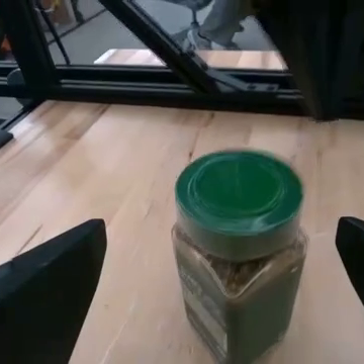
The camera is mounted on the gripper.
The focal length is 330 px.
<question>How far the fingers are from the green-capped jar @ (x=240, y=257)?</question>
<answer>0.9 cm</answer>
